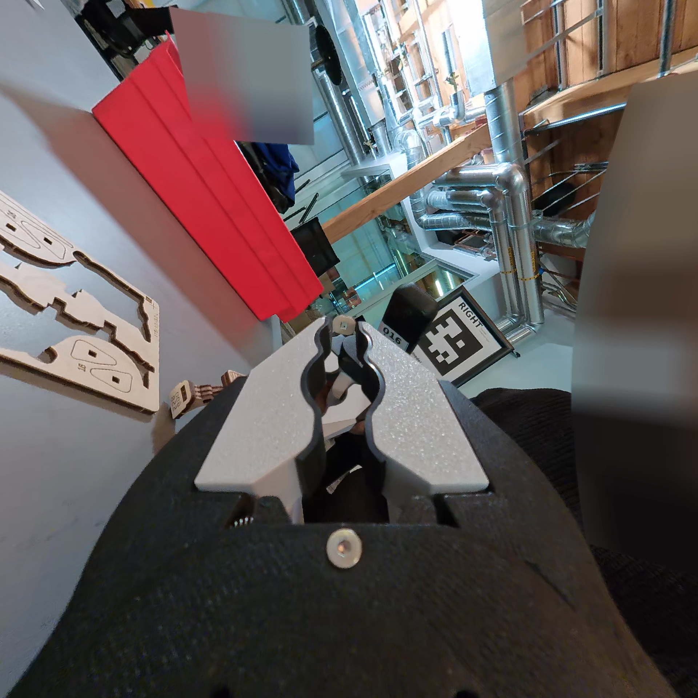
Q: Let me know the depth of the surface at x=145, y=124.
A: Somewhere near 290 millimetres.
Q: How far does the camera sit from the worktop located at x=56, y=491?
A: Looks like 92 millimetres.
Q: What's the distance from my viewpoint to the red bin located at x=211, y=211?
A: About 338 millimetres.
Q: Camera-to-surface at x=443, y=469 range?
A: I'd say 68 millimetres.
